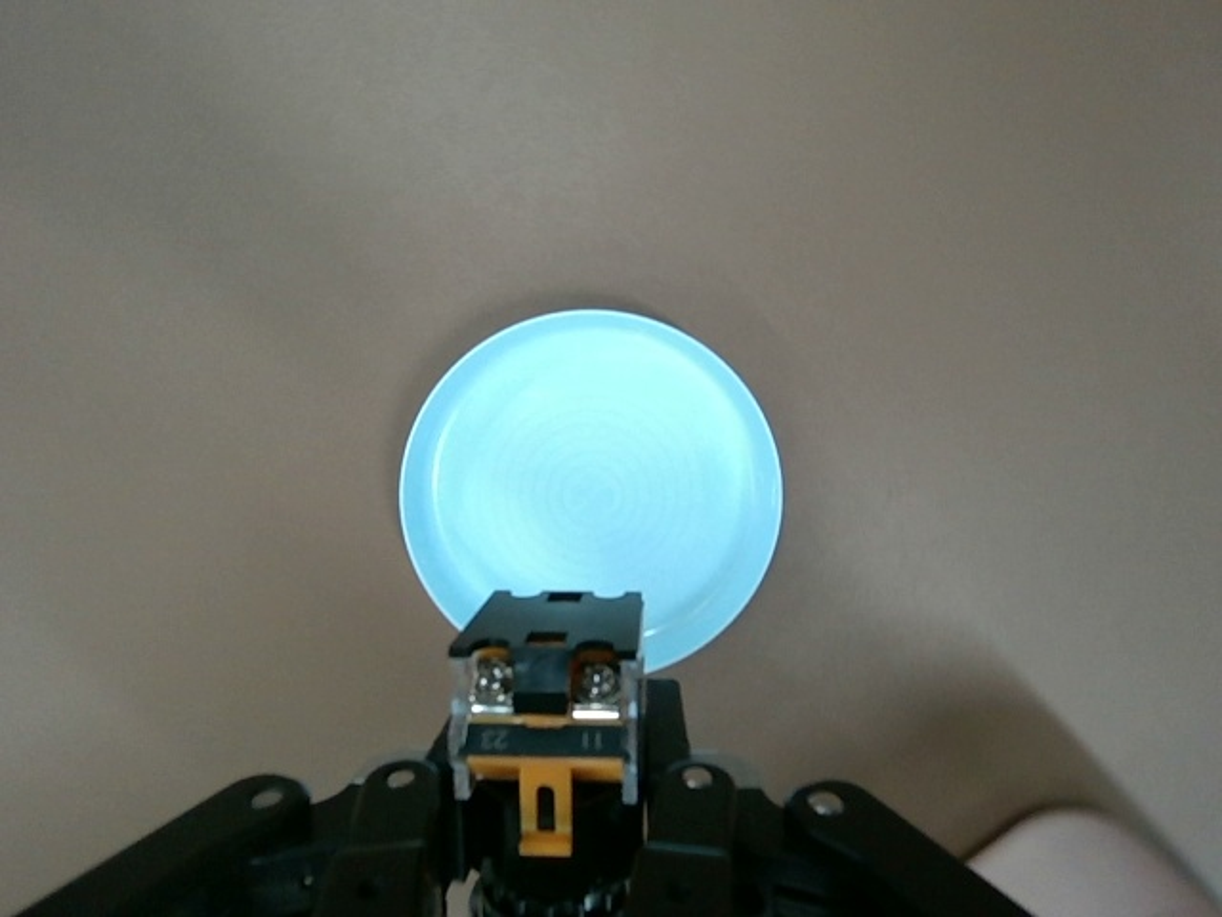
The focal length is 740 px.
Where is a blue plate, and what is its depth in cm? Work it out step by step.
Position in the image: (592, 453)
Edge pixels: (409, 441), (779, 522)
Apparent size = √((779 − 409)² + (522 − 441)²) = 379 px
True size ≈ 18.4 cm
Depth = focal length × true size ÷ apparent size = 740 × 18.4 ÷ 379 = 35.9 cm
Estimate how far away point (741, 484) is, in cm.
36.7
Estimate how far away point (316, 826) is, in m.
0.112
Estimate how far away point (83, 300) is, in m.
0.349
